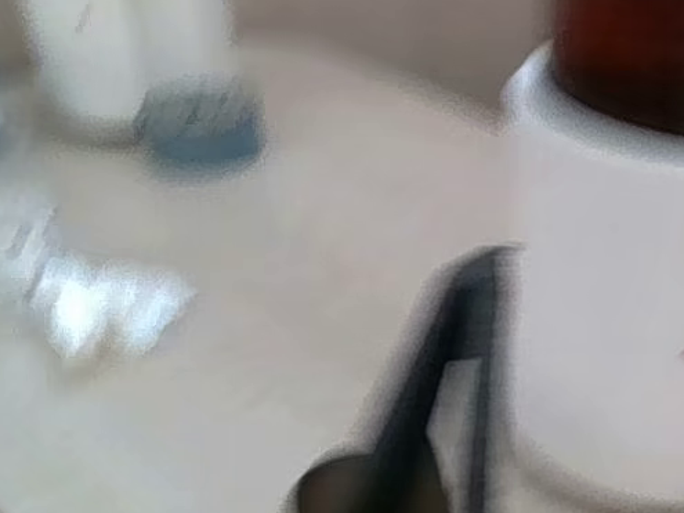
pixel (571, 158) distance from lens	47 cm
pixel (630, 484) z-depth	52 cm
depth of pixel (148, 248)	91 cm
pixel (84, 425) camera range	67 cm
